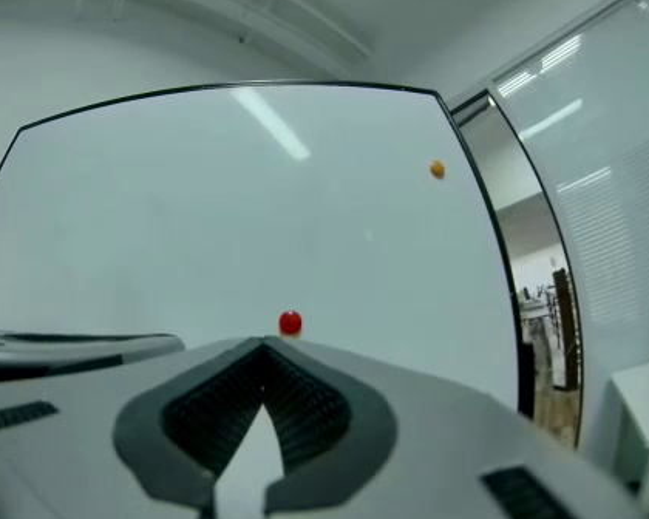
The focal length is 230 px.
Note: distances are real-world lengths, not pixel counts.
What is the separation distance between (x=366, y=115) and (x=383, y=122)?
38 mm

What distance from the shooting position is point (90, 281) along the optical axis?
0.802ft

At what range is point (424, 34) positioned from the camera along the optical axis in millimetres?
1391

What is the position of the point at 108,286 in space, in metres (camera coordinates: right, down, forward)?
(-0.308, 0.054, 0.252)

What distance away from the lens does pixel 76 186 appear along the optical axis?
263 millimetres

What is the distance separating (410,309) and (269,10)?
2348mm

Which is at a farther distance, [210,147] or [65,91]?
[65,91]

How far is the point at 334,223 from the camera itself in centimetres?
34.8

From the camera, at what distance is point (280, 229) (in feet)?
1.079

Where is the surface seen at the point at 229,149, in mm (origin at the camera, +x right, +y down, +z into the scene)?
(-158, -189, 344)

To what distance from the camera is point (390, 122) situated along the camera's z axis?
0.429 meters

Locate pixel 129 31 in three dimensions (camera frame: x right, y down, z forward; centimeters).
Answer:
(-121.2, -149.3, 71.9)

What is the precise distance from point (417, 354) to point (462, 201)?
27.6cm

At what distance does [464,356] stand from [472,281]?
0.115 m

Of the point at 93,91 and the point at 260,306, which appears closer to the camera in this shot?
the point at 260,306

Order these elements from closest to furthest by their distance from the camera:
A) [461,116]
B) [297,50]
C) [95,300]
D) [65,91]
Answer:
[95,300], [65,91], [461,116], [297,50]

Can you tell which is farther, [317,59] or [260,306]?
[317,59]

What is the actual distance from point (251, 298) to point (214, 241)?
3.84 inches

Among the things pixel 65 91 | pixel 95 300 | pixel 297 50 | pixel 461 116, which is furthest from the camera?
pixel 297 50

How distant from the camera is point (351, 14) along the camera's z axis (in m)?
1.472

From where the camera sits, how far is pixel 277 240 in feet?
1.063

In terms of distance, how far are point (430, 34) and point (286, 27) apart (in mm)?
1191

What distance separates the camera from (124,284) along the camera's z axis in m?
0.259
